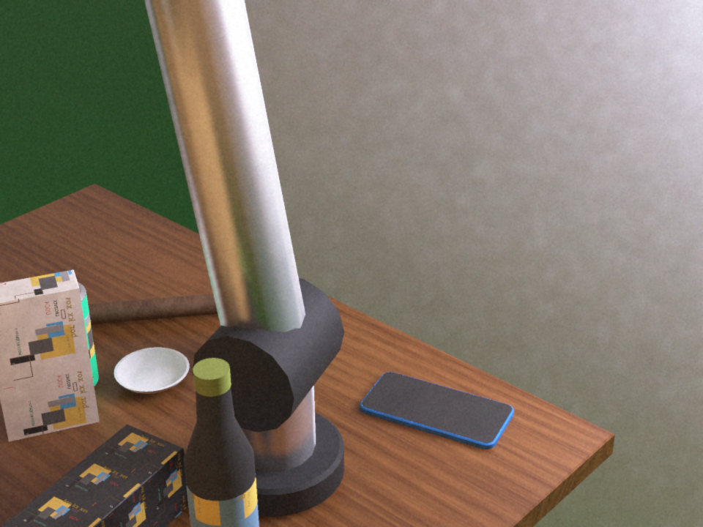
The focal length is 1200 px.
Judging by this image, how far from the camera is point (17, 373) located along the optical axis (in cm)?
122.7

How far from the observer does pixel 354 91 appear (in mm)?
1780

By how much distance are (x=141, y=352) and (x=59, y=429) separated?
142 millimetres

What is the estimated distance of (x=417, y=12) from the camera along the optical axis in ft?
5.364

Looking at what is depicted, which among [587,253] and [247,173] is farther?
[587,253]

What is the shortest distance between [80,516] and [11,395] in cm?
22.5

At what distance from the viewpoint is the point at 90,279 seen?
5.056ft

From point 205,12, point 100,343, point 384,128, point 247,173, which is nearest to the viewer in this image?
point 205,12

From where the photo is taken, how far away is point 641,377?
162.2cm

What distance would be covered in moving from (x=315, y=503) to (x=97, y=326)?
42.3 cm

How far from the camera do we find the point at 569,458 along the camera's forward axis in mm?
1232

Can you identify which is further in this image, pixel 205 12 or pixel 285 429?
pixel 285 429

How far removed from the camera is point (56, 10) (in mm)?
4308

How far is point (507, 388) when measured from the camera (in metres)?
1.335

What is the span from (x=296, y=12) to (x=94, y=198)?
16.08 inches

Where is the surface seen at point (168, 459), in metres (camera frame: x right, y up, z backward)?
(-0.171, -0.184, -1.127)

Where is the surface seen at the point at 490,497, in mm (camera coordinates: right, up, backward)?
(137, -230, -1183)
